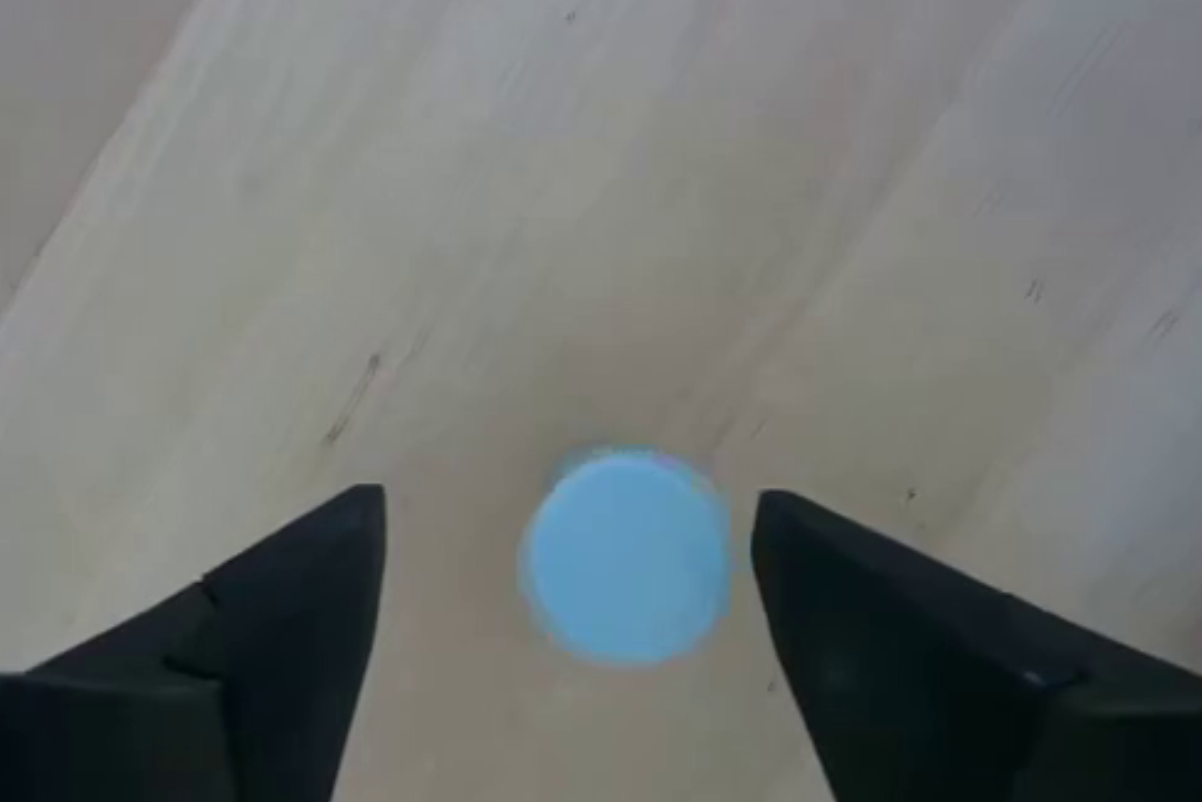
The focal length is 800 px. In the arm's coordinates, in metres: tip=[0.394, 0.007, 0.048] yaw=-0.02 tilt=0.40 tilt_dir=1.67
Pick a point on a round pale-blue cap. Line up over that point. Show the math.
Round pale-blue cap: at (630, 561)
Spot straight below the gripper: (574, 531)
Gap right in the picture ≈ 0.007 m
Gap up in the picture ≈ -0.003 m
Picture right, in the arm's axes = (cos(yaw), sin(yaw)) = (cos(-0.02), sin(-0.02)) = (1.000, -0.020)
Picture up, in the arm's axes = (-sin(yaw), cos(yaw)) = (0.020, 1.000)
Move = gap right * picture right + gap up * picture up = 0.007 * (1.000, -0.020) + (-0.003) * (0.020, 1.000) = (0.007, -0.003) m
Goal = tip + move = (0.394, 0.007) + (0.007, -0.003) = (0.401, 0.004) m
Length of the move = sqrt(0.007^2 + (-0.003)^2) = 0.008 m
Already lined up (within 0.02 m)? 0.008 < 0.02, so yes
